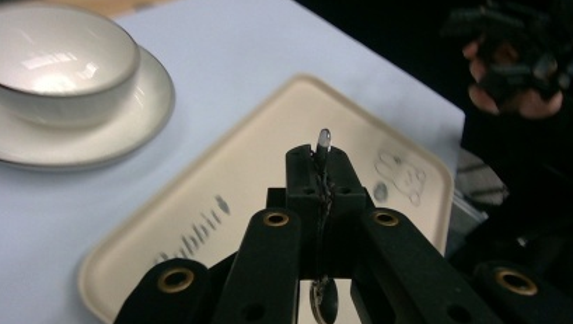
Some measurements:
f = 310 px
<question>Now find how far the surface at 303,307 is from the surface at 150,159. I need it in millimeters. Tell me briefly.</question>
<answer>A string stretched from the surface at 150,159 to the surface at 303,307 would measure 193 millimeters.</answer>
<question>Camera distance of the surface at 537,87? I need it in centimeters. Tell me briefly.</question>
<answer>Along the camera's viewing axis, the surface at 537,87 is 28.6 centimeters out.</answer>
